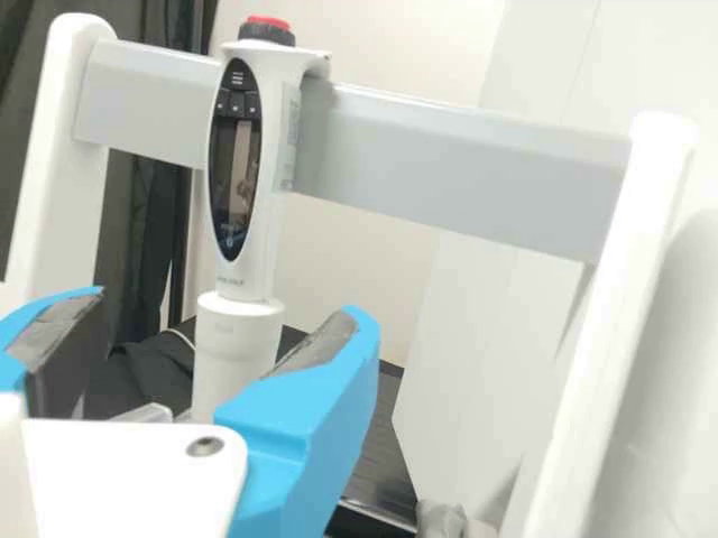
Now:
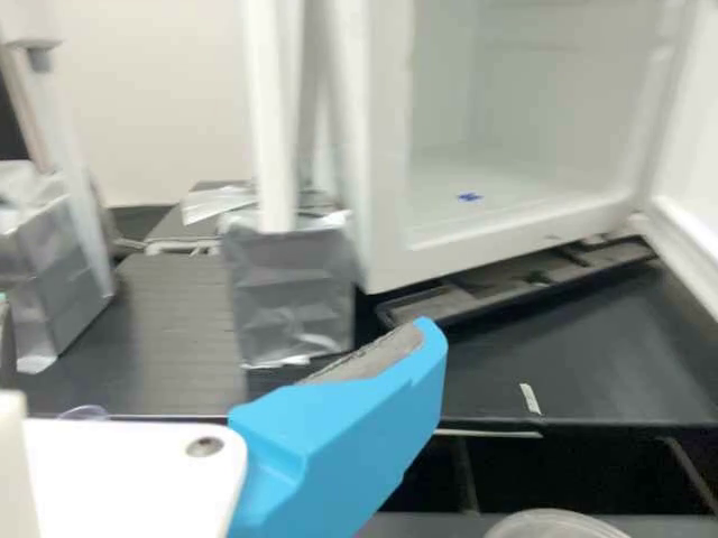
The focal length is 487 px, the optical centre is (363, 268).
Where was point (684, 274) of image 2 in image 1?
out of view
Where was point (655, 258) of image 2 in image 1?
out of view
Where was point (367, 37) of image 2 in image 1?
out of view
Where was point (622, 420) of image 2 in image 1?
out of view
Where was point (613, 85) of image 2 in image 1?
out of view
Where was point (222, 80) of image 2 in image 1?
[386, 224]
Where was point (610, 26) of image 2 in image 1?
out of view
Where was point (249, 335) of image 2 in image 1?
out of view
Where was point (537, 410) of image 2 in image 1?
out of view
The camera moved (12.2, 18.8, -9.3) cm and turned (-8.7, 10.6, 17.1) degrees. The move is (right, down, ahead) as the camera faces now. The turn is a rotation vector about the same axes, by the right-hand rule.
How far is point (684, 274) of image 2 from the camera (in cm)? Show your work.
Match in image 1: out of view, so can't triangulate
Estimated depth ~ 47.3 cm
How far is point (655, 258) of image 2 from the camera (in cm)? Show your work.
Match in image 1: out of view, so can't triangulate
Estimated depth ~ 51.2 cm
